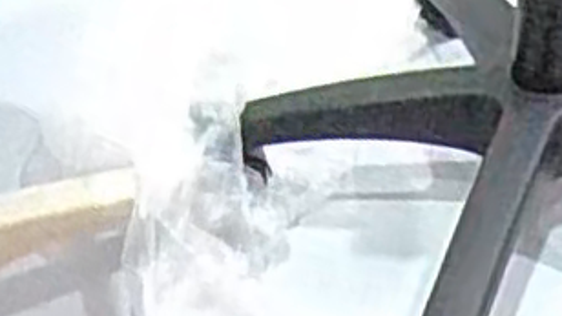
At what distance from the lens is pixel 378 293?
2.772 ft

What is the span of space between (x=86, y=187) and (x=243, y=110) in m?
0.12

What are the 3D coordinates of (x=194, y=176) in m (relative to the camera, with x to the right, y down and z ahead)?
(-0.062, 0.013, 0.821)

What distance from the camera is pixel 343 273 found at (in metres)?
0.86

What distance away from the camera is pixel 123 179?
81.4 cm

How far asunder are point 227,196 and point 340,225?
0.13 m

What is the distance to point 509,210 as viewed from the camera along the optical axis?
0.75 meters

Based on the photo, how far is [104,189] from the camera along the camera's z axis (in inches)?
32.26

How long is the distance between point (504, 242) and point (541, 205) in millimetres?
167

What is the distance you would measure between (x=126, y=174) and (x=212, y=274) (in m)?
0.09

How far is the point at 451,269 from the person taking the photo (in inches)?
28.41

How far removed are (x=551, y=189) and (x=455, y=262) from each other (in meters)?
0.19

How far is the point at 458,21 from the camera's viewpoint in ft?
3.17

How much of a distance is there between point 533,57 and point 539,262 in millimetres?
150

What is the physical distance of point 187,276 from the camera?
79.8cm

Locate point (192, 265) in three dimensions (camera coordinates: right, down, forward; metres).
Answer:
(-0.061, 0.074, 0.795)

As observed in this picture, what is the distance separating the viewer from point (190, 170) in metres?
0.82

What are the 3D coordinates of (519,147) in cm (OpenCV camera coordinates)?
(15.3, -0.6, 77.9)
